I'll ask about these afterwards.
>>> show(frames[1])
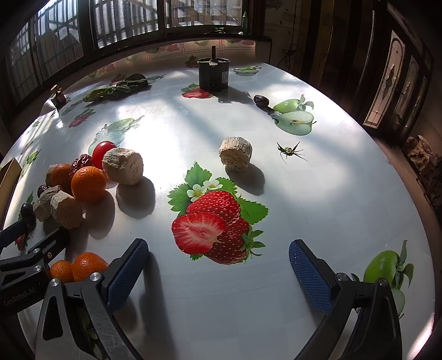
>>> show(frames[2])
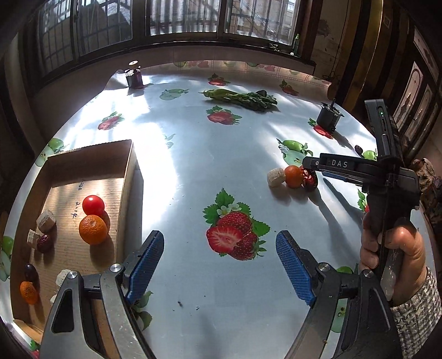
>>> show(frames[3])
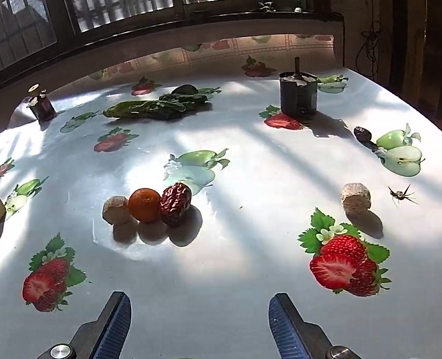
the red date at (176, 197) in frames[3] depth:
10 inches
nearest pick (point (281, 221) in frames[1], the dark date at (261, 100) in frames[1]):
point (281, 221) in frames[1]
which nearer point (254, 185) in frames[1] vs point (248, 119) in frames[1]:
point (254, 185) in frames[1]
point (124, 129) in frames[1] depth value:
8 inches
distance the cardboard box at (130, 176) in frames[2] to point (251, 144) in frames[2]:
8 inches
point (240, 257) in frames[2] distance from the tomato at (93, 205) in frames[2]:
7 inches
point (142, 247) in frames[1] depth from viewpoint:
4 inches
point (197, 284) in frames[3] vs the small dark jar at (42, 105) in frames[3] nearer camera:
point (197, 284) in frames[3]
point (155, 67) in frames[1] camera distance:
17 inches
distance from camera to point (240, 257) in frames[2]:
7 inches
